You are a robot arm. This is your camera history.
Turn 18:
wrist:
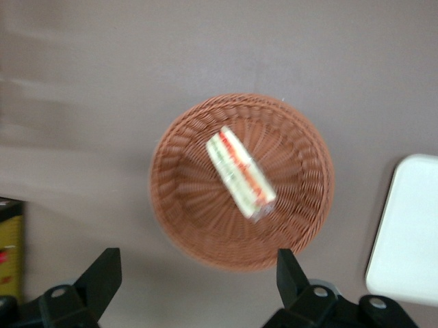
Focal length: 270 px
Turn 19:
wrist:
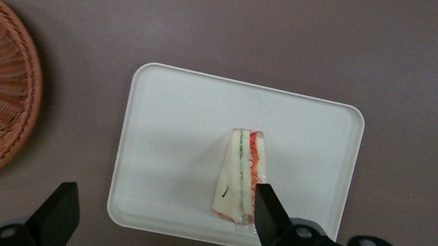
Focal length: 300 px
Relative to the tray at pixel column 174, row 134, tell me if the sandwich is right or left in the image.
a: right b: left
a
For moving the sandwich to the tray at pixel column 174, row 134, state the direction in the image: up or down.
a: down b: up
b
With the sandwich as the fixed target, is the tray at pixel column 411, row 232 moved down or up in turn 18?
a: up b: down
a
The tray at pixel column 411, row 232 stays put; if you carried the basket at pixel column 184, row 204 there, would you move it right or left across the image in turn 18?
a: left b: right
b
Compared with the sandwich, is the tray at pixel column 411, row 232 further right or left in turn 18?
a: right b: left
a
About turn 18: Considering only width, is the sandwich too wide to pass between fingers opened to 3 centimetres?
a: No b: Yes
b
